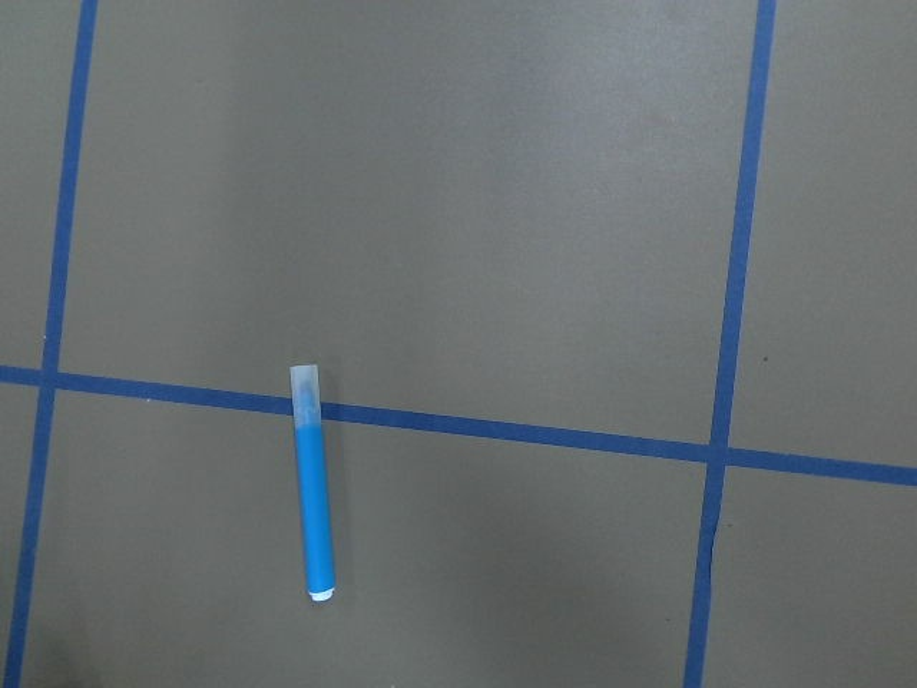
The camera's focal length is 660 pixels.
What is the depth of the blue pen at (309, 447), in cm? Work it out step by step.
Actual span ≈ 13.3 cm
Edges: (302, 365), (322, 601)
Span in the image = sqrt((322 - 302)^2 + (601 - 365)^2) = 237 px
Depth = focal length * actual span / span in the image = 660 * 13.3 / 237 = 37.0 cm
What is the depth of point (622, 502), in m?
0.376
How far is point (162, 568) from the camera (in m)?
0.388
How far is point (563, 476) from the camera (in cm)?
37.8
